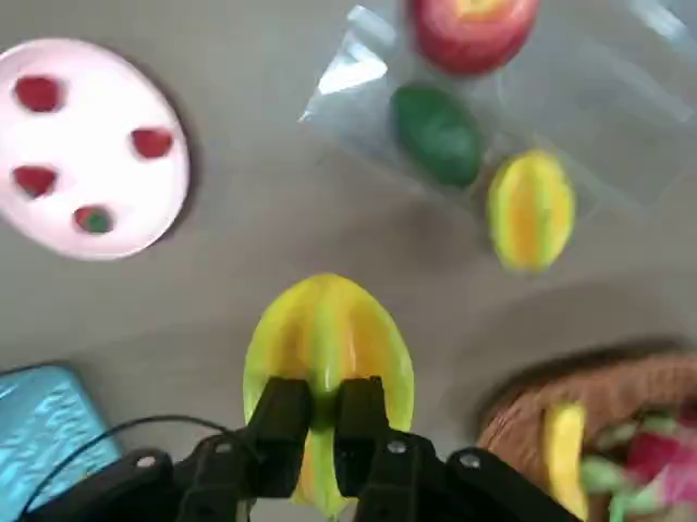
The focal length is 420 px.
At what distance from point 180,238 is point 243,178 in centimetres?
9.6

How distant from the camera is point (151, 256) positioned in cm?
45.2

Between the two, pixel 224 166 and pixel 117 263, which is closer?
pixel 224 166

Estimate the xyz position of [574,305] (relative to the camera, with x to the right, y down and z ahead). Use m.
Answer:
(0.253, 0.045, 0.477)

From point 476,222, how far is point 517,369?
0.647 ft

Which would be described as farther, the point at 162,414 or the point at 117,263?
the point at 162,414

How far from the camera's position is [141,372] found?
0.506m

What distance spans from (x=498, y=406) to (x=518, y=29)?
41.1 centimetres

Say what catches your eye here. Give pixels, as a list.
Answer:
- star fruit (328, 359)

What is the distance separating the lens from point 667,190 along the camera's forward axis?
429 millimetres

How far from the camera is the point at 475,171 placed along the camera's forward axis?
34.4cm

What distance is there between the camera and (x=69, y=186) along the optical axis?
417 mm

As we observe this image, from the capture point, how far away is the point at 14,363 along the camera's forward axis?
0.500 meters

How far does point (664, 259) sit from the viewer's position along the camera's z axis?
1.500 feet

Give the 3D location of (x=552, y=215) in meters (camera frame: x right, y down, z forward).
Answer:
(0.165, -0.041, 0.344)

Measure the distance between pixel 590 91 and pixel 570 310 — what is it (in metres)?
0.233

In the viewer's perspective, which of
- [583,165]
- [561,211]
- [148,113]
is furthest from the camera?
[583,165]

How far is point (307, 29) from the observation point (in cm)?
37.4
